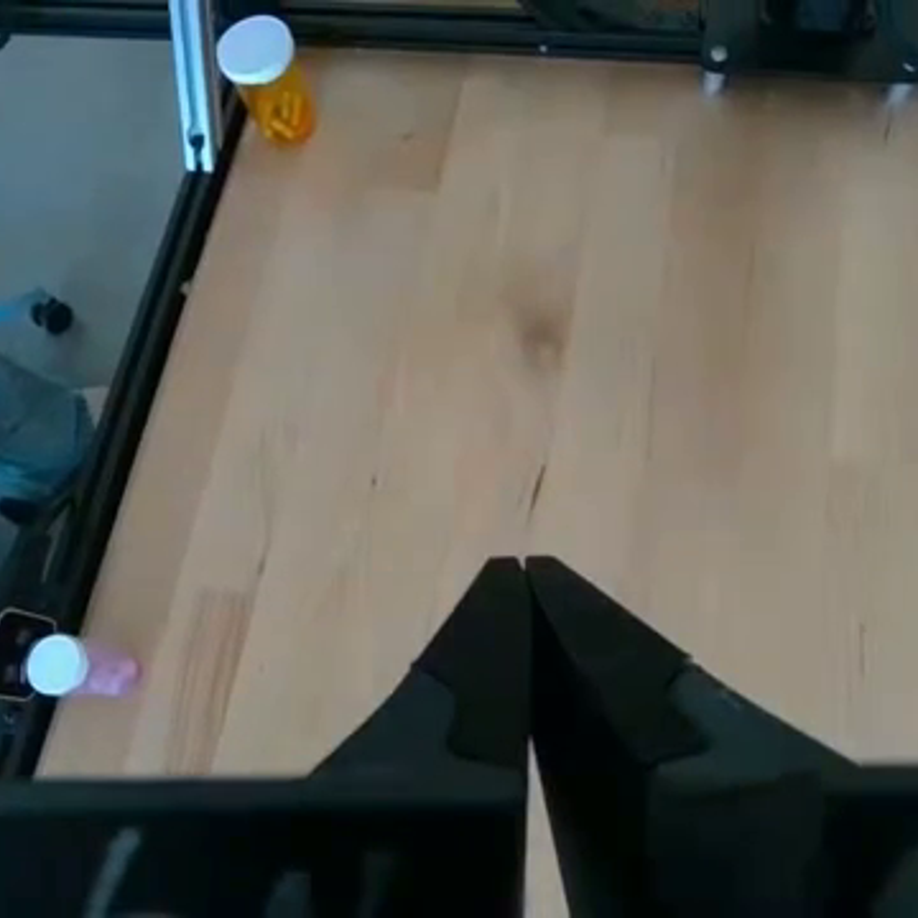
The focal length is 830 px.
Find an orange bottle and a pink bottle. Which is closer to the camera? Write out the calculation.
Orange bottle: at (258, 42), depth ~ 48.3 cm
Pink bottle: at (72, 666), depth ~ 38.1 cm
Compare the depths: 38.1 < 48.3
Closer: pink bottle
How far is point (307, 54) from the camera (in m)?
0.569
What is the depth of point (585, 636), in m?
0.081
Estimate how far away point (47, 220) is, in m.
1.628
